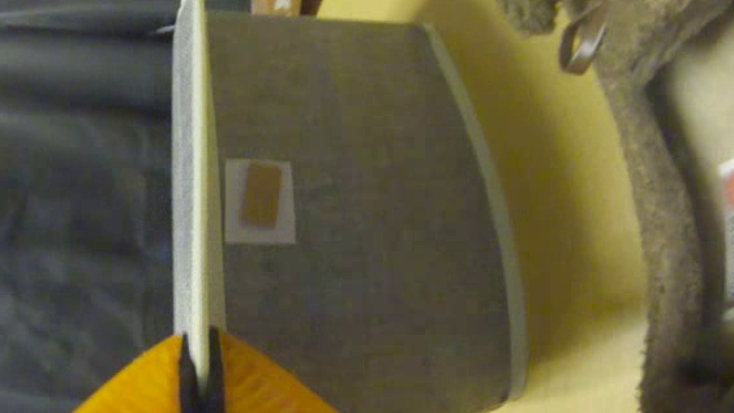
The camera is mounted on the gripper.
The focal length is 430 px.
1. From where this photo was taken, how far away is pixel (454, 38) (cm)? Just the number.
27.4
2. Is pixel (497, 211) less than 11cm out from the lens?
no
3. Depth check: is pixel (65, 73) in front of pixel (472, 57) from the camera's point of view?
no
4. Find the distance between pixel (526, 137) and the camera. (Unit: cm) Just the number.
23.1
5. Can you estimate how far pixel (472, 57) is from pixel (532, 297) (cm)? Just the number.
16.9
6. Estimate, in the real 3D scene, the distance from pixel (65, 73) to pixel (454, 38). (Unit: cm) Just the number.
92.6
